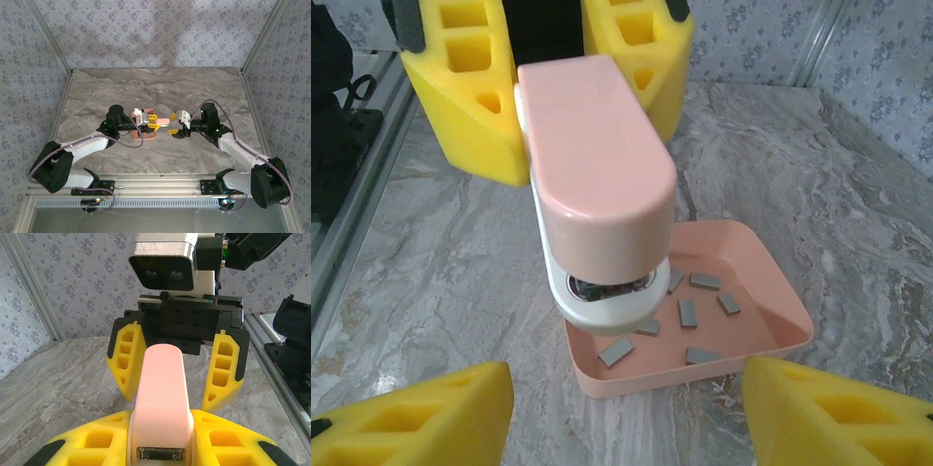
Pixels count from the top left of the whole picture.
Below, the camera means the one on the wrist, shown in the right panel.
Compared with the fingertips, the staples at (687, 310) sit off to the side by five centimetres right.
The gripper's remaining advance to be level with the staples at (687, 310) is nineteen centimetres.
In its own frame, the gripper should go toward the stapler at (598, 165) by zero centimetres left and six centimetres up.
